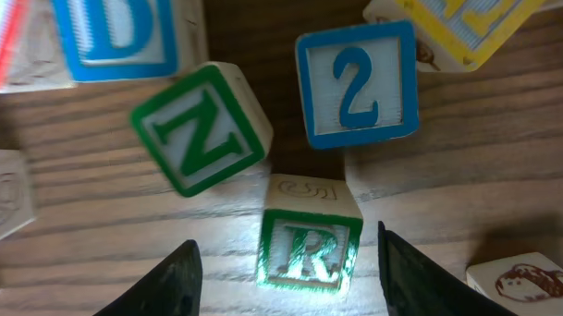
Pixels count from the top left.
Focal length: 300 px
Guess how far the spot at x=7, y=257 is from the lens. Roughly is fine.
13 cm
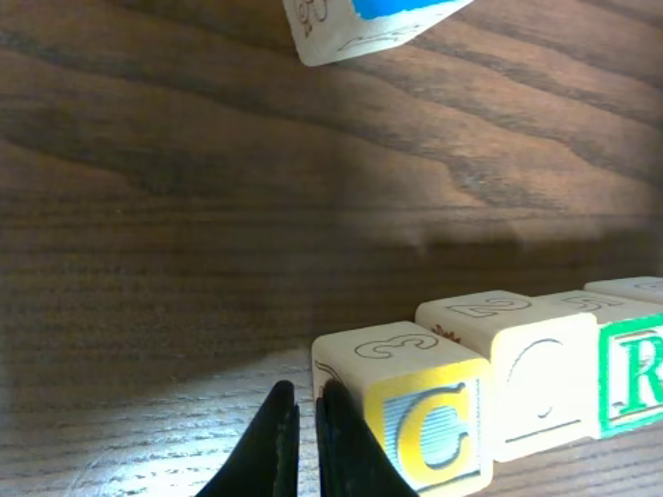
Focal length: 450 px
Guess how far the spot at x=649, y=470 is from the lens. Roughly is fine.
17 cm
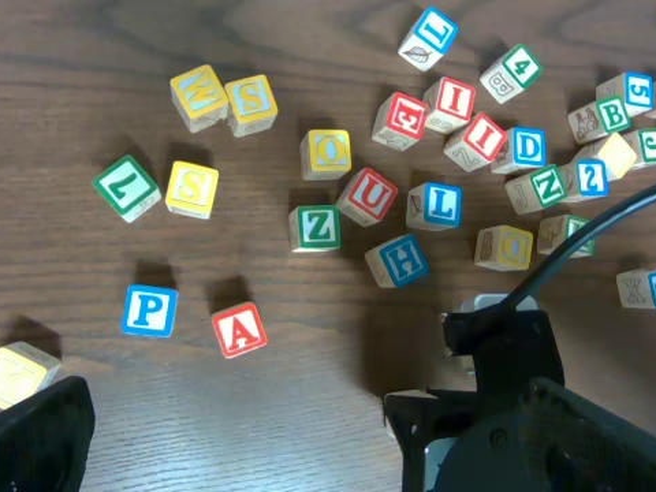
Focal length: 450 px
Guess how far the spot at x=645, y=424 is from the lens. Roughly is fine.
41 cm
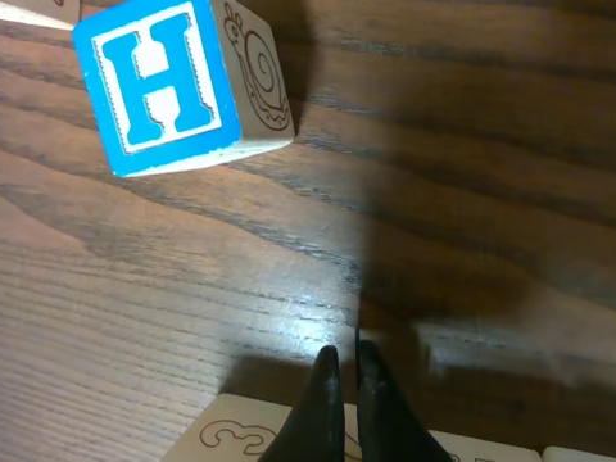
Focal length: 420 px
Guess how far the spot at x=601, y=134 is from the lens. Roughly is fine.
8 cm
